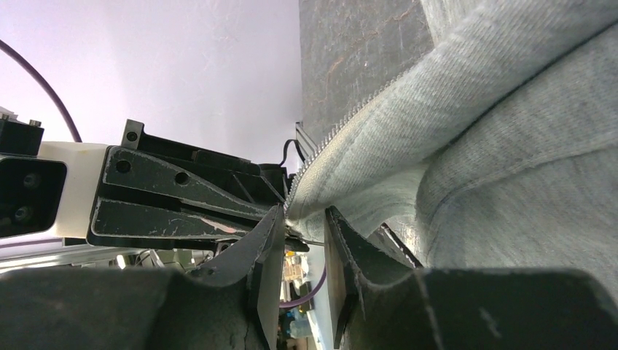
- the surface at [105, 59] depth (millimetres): 665
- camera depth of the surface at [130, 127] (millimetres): 194
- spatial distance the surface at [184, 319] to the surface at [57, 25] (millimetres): 830
